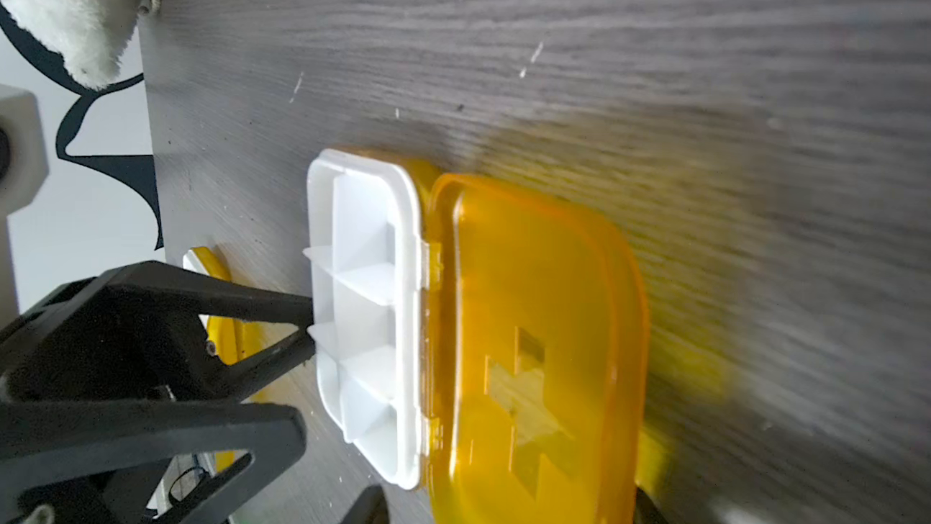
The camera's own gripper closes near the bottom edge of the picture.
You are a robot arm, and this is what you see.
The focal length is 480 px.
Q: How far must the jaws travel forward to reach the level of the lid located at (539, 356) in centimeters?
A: Along the gripper's pointing direction, the lid located at (539, 356) lies ahead of the fingertips by 1.6 cm.
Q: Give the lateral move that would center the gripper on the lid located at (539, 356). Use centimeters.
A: Measured sideways from the fingers, the position of the lid located at (539, 356) is 0.4 cm right.
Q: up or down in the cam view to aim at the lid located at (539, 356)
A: As shown by the wrist cam, the gripper reaches the lid located at (539, 356) in aim by moving up.
